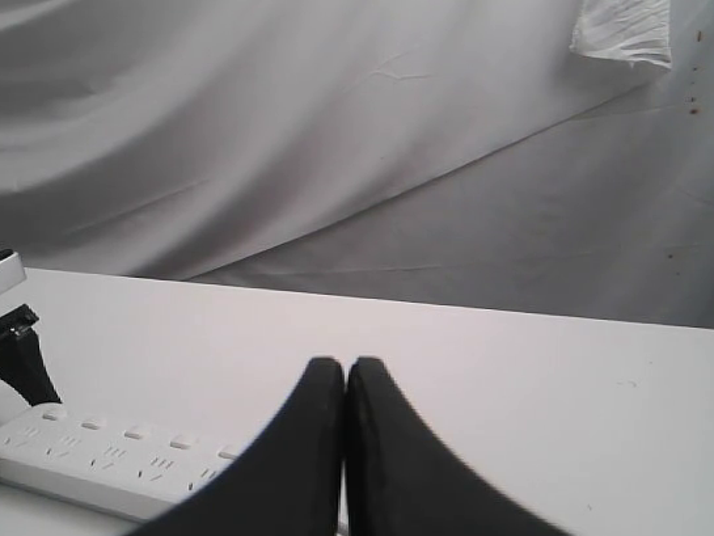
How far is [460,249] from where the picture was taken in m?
1.308

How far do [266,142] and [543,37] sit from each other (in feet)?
1.890

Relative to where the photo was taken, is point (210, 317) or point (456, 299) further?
point (456, 299)

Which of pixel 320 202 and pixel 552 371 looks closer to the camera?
pixel 552 371

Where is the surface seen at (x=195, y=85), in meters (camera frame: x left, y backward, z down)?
(0.338, -1.343, -0.382)

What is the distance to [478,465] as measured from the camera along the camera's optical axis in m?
0.484

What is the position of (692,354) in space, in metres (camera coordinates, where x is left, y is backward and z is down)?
(-0.311, -0.618, 0.080)

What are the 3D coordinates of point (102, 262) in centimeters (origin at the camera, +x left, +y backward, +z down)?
(63.5, -160.1, -1.3)

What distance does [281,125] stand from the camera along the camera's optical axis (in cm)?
132.6

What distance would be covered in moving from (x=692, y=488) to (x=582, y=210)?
0.802m

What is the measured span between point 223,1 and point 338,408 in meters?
1.309

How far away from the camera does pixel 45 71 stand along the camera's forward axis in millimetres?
1442

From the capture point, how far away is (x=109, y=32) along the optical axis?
4.454 feet

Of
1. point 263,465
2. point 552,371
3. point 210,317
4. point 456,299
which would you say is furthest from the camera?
point 456,299

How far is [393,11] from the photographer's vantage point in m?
1.171

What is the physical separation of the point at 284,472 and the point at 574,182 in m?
1.185

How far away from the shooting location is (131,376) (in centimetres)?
62.6

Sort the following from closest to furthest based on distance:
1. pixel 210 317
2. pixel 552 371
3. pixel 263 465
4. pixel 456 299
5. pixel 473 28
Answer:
pixel 263 465 < pixel 552 371 < pixel 210 317 < pixel 473 28 < pixel 456 299

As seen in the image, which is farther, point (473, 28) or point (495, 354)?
point (473, 28)

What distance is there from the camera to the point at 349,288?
1435 mm

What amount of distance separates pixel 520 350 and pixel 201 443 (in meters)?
0.325

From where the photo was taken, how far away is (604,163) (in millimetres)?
1147

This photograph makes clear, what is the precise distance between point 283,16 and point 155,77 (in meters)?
0.327
